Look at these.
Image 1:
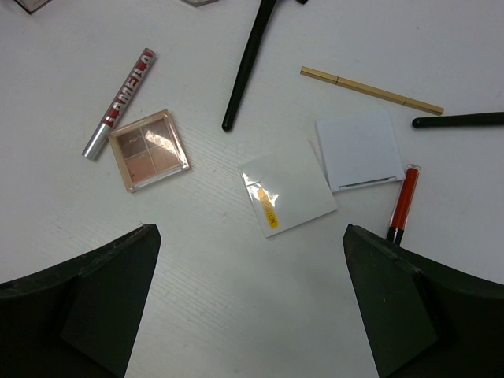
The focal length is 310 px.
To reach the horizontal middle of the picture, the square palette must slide right.
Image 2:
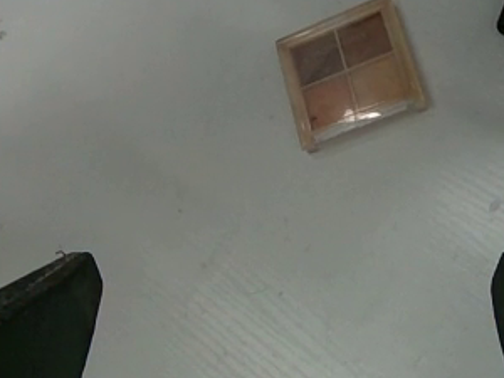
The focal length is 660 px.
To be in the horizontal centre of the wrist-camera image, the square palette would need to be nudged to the left.
